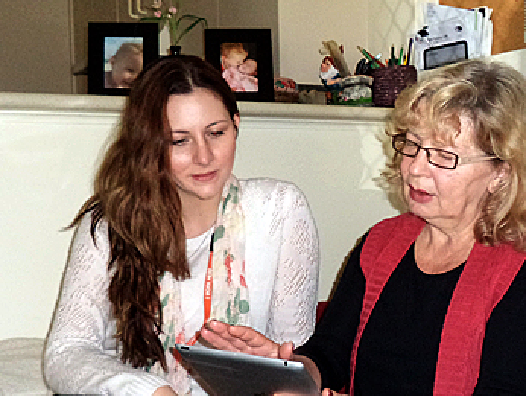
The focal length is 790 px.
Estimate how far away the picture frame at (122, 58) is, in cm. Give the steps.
Edge pixels: (122, 22), (122, 95)
True size ≈ 18.8 cm
Size in pixels = 95 - 22 = 73 px
Distance = focal length · true size / size in pixels = 790 · 18.8 / 73 = 203.5 cm
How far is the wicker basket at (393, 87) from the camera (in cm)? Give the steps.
Edge pixels: (371, 75), (417, 75)
True size ≈ 13.3 cm
Size in pixels = 417 - 371 = 46 px
Distance = focal length · true size / size in pixels = 790 · 13.3 / 46 = 228.4 cm
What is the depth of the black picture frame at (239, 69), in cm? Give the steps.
Edge pixels: (240, 28), (240, 100)
True size ≈ 20.0 cm
Size in pixels = 100 - 28 = 72 px
Distance = focal length · true size / size in pixels = 790 · 20.0 / 72 = 219.4 cm
